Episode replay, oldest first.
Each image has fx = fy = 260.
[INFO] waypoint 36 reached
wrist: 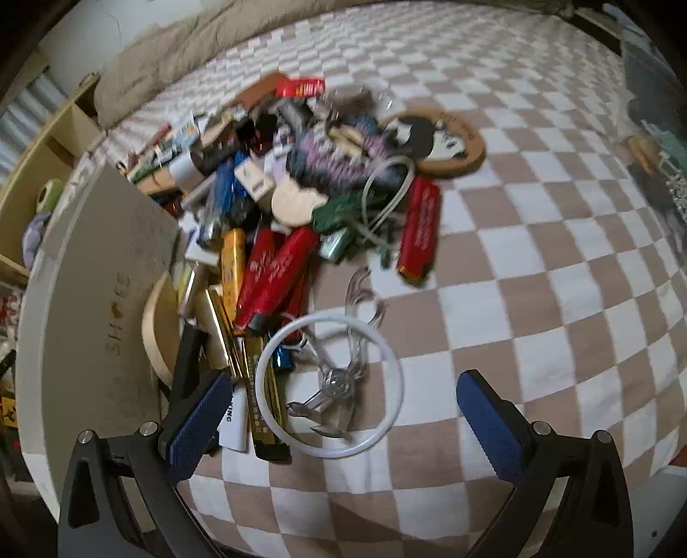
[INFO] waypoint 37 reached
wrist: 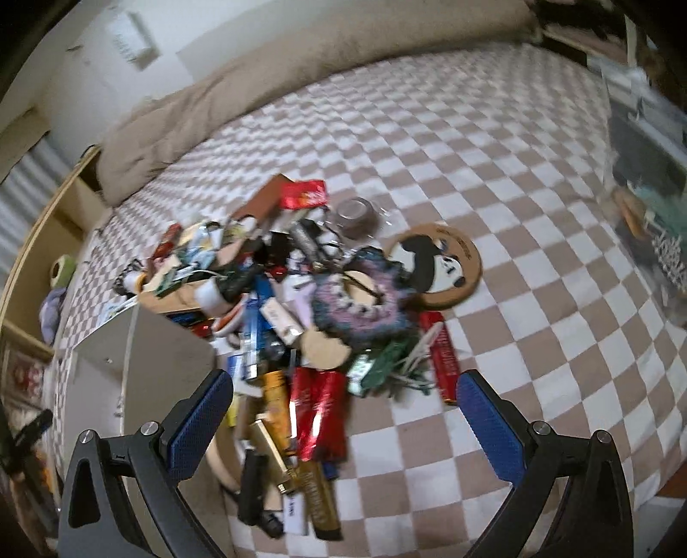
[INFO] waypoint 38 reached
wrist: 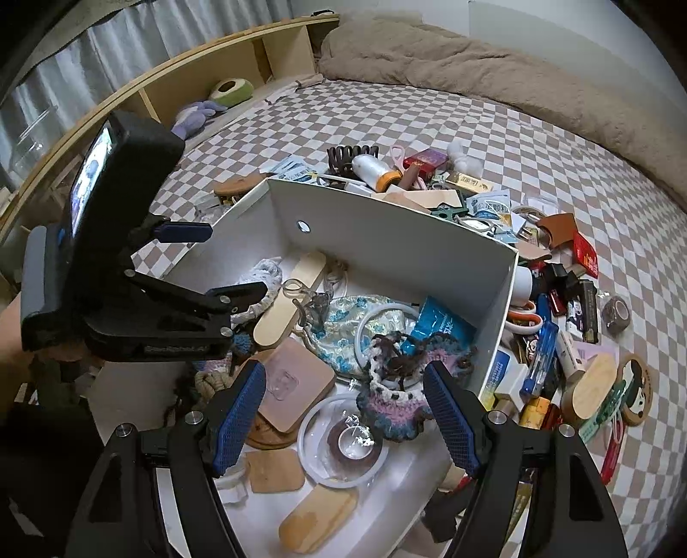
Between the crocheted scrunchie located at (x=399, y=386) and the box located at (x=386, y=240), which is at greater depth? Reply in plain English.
I'd go with the box.
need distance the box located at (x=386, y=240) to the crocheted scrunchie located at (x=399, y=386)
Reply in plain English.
Roughly 12.8 centimeters in a straight line.
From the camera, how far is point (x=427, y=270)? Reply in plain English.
23.5 centimeters or so.
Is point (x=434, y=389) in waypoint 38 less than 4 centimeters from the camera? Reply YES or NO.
NO
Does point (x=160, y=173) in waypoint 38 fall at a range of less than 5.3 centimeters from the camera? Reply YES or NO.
NO
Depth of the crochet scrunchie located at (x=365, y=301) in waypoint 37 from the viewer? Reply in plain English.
The camera is 22.4 centimeters from the crochet scrunchie located at (x=365, y=301) in waypoint 37.
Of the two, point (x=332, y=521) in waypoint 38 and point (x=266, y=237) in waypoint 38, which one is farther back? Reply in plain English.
Point (x=266, y=237) in waypoint 38 sits farther back.
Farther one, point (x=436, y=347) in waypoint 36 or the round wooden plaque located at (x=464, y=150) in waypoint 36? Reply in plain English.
The round wooden plaque located at (x=464, y=150) in waypoint 36 is the farther one.
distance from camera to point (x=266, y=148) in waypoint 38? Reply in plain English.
Approximately 51.0 centimeters.
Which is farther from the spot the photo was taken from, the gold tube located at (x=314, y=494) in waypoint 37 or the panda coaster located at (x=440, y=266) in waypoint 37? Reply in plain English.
The panda coaster is further away.
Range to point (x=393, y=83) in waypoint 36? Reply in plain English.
About 23.9 centimeters.
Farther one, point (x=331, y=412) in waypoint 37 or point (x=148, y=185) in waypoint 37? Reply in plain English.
Point (x=148, y=185) in waypoint 37 is the more distant one.
